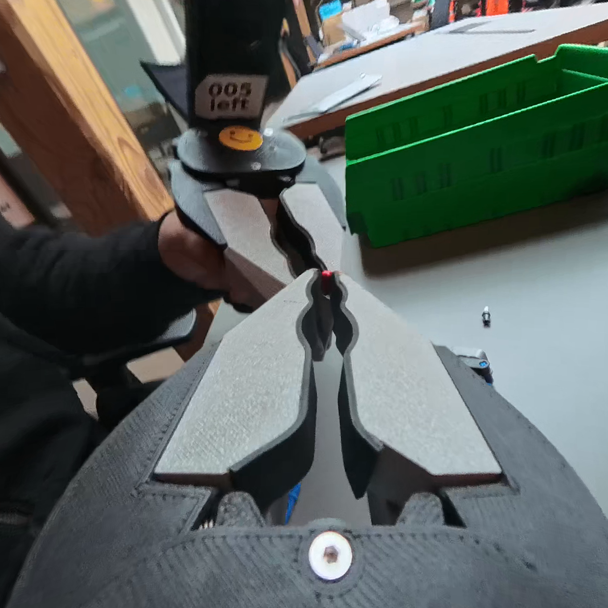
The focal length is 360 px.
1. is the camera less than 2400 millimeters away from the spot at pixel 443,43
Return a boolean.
True
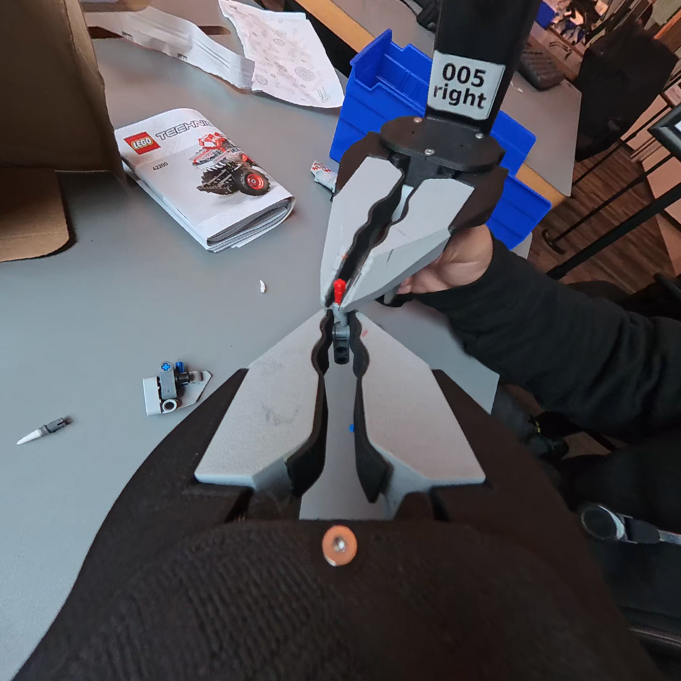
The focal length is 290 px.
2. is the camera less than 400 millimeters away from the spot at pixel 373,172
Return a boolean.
True
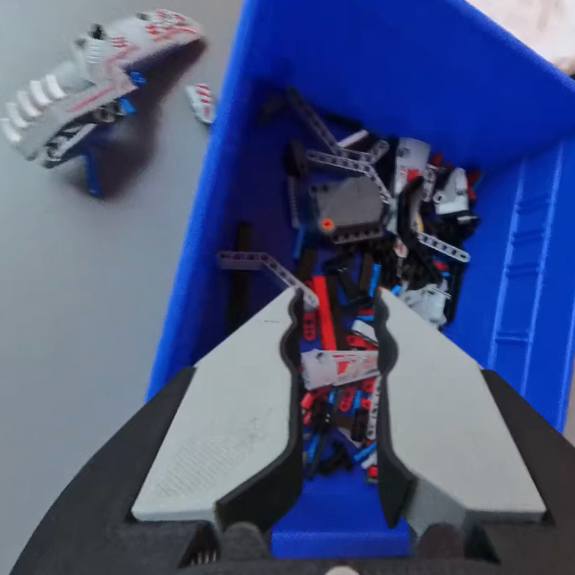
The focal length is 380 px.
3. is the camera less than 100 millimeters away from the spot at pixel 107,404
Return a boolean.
False
